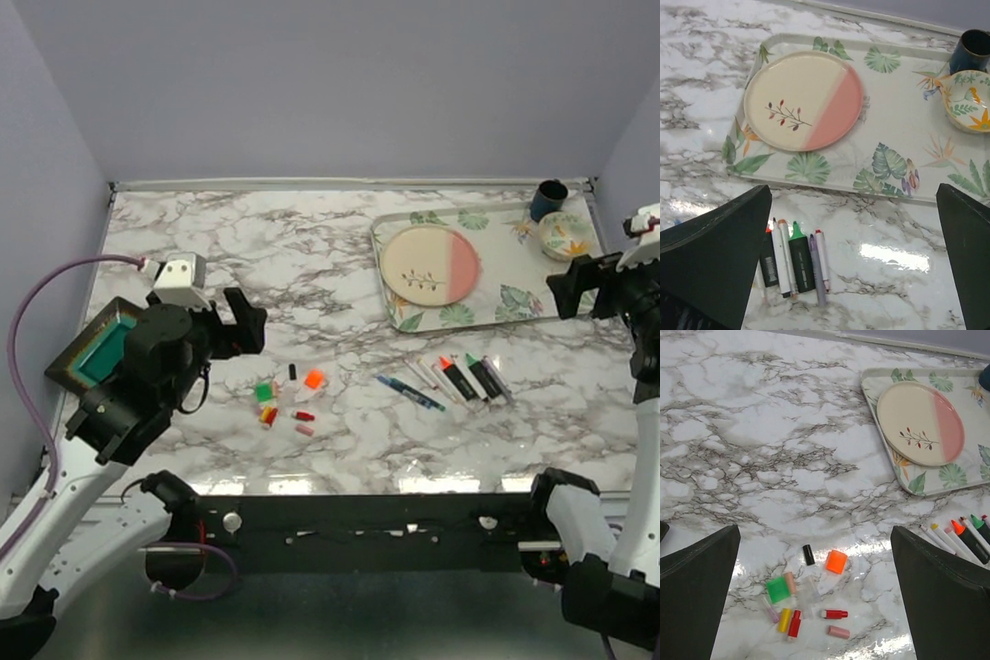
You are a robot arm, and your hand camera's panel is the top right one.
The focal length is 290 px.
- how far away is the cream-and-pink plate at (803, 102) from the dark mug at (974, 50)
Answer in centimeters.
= 32.4
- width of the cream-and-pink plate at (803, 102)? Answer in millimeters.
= 209
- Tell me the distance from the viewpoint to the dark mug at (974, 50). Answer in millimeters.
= 529
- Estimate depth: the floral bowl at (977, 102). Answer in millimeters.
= 525
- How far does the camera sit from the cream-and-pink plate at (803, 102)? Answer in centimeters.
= 51.6
